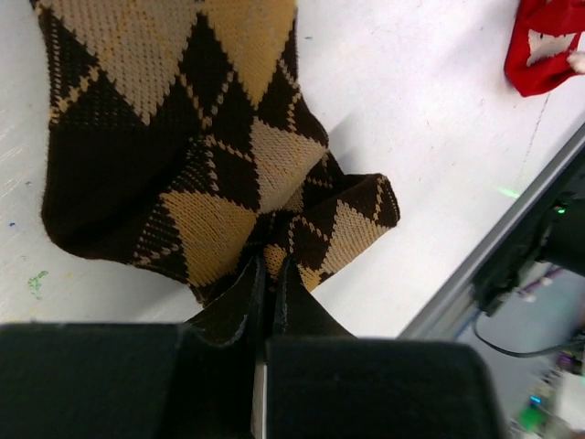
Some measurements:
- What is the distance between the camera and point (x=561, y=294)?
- Roughly 49.6 centimeters.
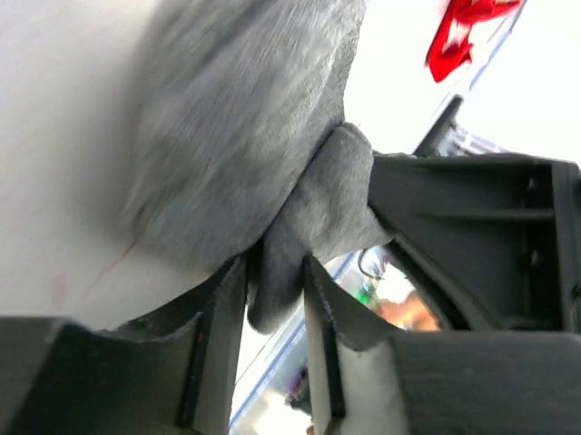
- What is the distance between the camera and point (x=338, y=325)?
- Roughly 7.7 centimeters.
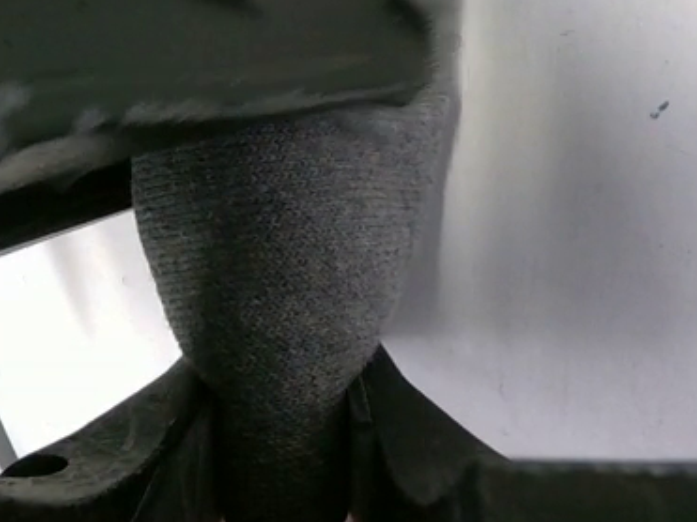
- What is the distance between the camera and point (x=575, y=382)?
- Roughly 13.3 centimeters.
